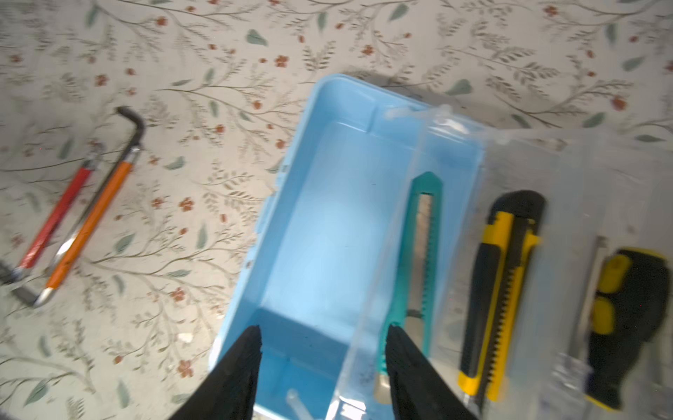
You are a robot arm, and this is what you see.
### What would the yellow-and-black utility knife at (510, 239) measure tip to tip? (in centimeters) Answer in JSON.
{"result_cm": 14.2}

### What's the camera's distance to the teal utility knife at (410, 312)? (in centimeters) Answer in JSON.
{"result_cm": 17.1}

